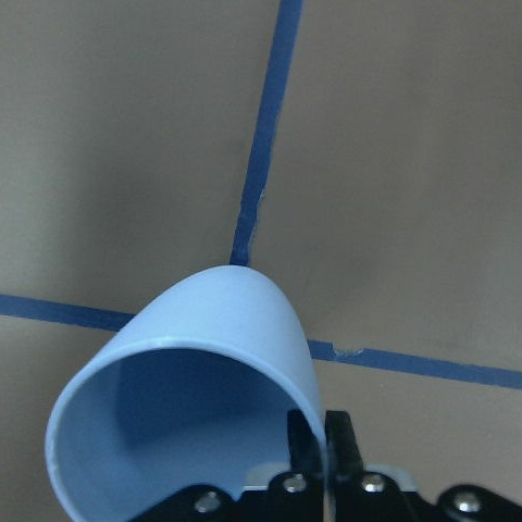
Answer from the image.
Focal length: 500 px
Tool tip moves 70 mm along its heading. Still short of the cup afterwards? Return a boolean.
false
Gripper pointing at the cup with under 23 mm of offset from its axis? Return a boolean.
false
